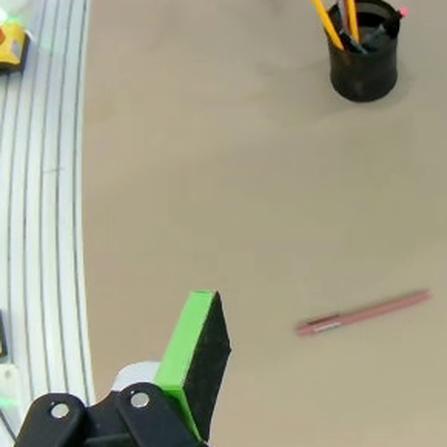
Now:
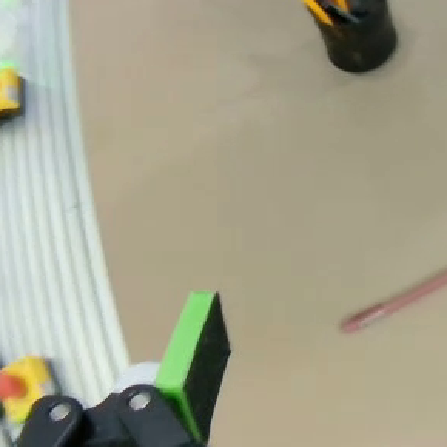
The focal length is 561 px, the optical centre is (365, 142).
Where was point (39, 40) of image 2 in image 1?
[51, 5]
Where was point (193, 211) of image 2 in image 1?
[176, 195]
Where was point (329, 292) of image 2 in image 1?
[290, 294]
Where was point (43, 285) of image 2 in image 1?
[7, 239]
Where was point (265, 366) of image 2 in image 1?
hidden
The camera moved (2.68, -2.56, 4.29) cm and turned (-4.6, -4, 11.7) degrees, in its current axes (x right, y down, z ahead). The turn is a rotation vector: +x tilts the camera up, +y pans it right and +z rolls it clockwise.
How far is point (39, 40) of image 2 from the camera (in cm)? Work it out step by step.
In image 1: (51, 5)
Lens distortion: too large to triangulate
Estimated depth: about 90.7 cm
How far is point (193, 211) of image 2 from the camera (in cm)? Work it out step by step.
In image 1: (176, 195)
Lens distortion: too large to triangulate
Estimated depth: about 58.5 cm
